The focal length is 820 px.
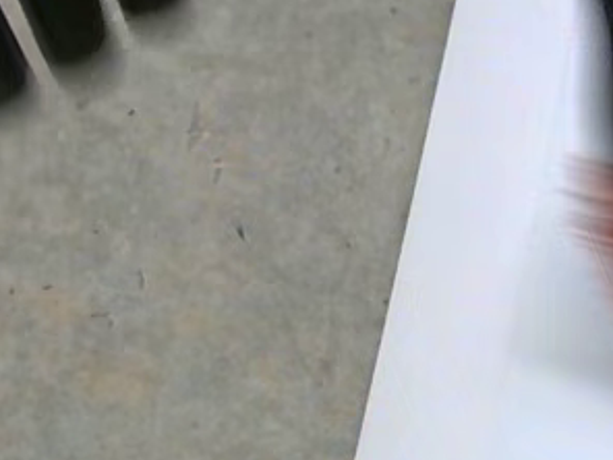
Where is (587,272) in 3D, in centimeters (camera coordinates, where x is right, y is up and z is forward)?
(10.0, -1.5, 29.6)

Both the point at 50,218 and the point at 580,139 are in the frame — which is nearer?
the point at 580,139

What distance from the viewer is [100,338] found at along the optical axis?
1.553 ft

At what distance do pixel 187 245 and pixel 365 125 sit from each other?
0.134m

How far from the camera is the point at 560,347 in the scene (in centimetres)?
30.1

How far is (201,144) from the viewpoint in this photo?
0.489 metres

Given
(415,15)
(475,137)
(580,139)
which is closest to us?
(580,139)

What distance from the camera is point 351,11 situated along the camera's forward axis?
0.512m

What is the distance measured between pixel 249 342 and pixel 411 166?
14.9 centimetres

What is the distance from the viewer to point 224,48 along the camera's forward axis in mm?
494

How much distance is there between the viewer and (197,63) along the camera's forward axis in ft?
1.607

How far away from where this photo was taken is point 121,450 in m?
0.475

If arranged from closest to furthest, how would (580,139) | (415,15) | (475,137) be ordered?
(580,139), (475,137), (415,15)

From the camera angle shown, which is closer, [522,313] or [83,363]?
[522,313]

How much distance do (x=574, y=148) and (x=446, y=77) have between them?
191mm

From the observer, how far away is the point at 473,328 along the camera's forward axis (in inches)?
14.93

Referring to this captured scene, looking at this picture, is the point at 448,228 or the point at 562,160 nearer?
the point at 562,160

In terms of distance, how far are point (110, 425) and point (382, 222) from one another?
0.668 feet

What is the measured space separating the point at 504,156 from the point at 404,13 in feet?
0.550

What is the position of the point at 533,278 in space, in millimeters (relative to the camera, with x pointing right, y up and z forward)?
(91, -19, 335)

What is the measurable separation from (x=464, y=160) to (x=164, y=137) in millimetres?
177

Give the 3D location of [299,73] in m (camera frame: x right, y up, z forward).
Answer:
(-0.005, 0.098, 0.503)

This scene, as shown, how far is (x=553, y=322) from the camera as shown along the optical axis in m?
0.311
